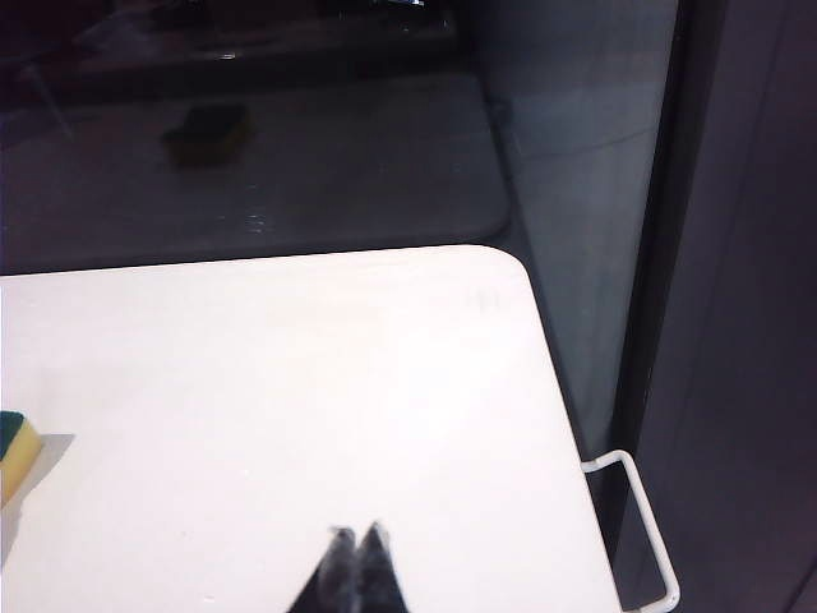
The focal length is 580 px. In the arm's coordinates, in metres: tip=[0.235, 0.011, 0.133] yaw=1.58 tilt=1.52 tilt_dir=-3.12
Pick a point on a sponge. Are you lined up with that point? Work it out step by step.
Sponge: at (21, 446)
Spot straight below the gripper: below the picture
Gap right in the picture: about -0.222 m
Gap up in the picture: about 0.152 m
Picture right, in the arm's axes = (cos(yaw), sin(yaw)) = (cos(1.58), sin(1.58)) = (-0.009, 1.000)
Picture up, in the arm's axes = (-sin(yaw), cos(yaw)) = (-1.000, -0.009)
Move = gap right * picture right + gap up * picture up = -0.222 * (-0.009, 1.000) + 0.152 * (-1.000, -0.009) = (-0.150, -0.223) m
New position = tip + move = (0.235, 0.011) + (-0.150, -0.223) = (0.085, -0.212) m
Length of the move = sqrt((-0.150)^2 + (-0.223)^2) = 0.269 m
Lined up (within 0.02 m)? 0.269 >= 0.02, so no
